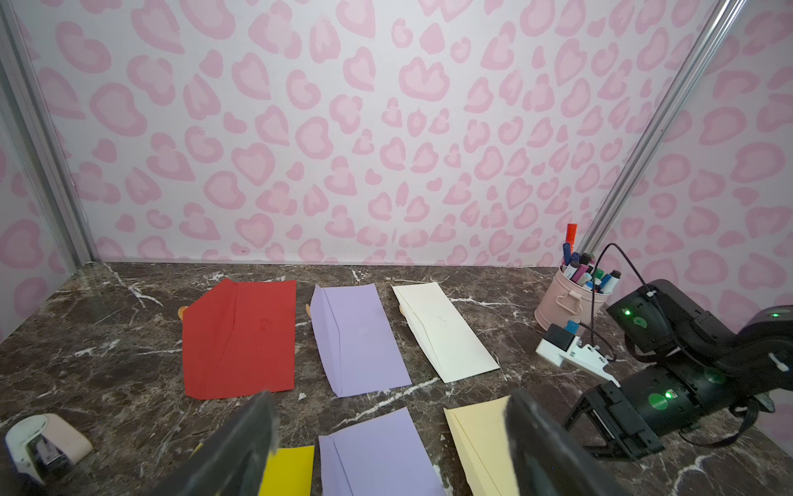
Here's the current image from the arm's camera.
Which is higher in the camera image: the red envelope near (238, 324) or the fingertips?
the red envelope near (238, 324)

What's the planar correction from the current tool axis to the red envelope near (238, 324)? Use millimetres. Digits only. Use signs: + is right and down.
-236, 212

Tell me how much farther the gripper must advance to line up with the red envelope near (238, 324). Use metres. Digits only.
0.277

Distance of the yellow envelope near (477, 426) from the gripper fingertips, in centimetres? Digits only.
35.7

